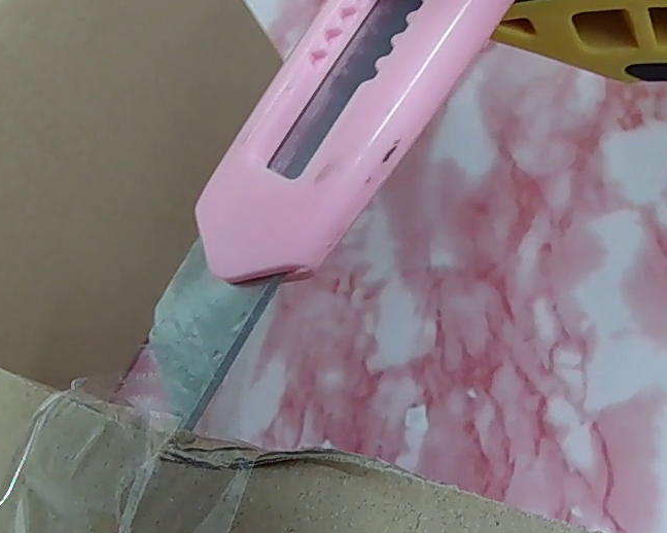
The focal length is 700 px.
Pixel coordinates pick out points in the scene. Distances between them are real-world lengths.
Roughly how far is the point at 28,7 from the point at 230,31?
0.346 ft

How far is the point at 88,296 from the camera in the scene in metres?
0.281

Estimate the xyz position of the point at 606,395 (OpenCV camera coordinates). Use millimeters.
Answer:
(100, 46, 237)

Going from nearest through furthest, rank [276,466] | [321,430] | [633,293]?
[276,466], [633,293], [321,430]

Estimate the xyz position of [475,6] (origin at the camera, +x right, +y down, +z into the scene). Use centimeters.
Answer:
(2.0, -3.7, 9.1)

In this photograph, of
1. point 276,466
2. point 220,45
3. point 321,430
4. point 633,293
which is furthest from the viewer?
point 220,45

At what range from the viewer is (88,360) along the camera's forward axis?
0.954ft

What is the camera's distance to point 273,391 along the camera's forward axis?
0.287 metres

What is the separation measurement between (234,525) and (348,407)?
0.185m

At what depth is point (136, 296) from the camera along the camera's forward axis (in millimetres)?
304

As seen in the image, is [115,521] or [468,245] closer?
[115,521]

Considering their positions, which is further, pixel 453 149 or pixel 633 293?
pixel 453 149

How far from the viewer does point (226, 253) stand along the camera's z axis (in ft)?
0.317

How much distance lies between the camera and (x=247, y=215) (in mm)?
96

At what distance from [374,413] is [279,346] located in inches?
2.13

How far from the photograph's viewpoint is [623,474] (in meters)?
0.221

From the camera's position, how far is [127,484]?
0.323 ft

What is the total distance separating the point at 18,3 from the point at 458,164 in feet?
0.649

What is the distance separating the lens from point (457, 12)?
91 mm

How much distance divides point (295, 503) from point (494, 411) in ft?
0.578

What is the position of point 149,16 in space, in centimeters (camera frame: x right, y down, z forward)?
(-7.3, -10.2, 26.1)

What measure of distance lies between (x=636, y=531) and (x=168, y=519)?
0.182 m

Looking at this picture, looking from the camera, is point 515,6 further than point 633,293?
No
